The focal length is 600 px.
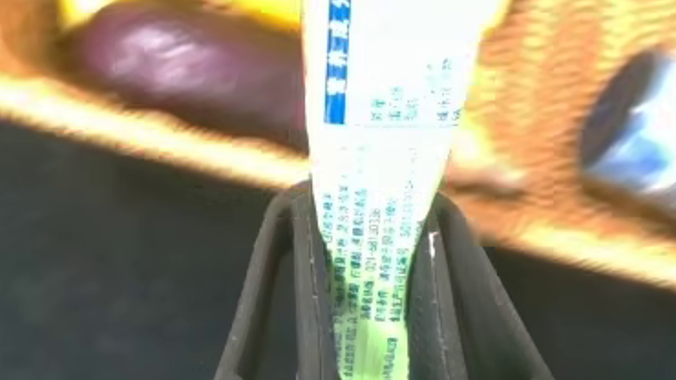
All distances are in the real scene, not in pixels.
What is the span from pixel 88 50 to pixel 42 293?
0.112 m

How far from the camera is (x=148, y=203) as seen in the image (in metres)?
0.251

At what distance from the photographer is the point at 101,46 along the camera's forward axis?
205 mm

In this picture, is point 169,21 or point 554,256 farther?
point 554,256

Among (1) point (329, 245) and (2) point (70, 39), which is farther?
(2) point (70, 39)

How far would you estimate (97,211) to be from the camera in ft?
0.822

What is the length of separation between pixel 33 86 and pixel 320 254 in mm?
133

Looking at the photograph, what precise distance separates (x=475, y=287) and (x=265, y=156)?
0.319 ft

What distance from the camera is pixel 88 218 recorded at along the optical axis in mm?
251

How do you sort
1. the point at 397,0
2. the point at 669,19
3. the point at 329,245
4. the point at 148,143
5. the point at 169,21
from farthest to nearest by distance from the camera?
the point at 669,19
the point at 169,21
the point at 148,143
the point at 329,245
the point at 397,0

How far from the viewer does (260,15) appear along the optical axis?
211 mm

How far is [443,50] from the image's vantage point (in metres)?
0.094

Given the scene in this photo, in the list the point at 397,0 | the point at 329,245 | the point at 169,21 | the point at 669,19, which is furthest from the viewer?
the point at 669,19

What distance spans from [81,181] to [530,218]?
18.9 cm

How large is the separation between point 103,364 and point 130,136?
12.2cm

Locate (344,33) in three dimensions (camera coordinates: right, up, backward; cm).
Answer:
(0.1, 2.3, -9.0)

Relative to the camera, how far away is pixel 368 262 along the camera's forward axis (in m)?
0.116

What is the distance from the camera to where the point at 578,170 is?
0.802 feet

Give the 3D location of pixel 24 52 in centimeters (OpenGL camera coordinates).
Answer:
(-11.0, 4.8, -20.6)

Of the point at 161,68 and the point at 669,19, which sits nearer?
the point at 161,68

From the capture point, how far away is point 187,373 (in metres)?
0.253

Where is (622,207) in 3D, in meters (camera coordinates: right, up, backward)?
(0.114, -0.007, -0.241)
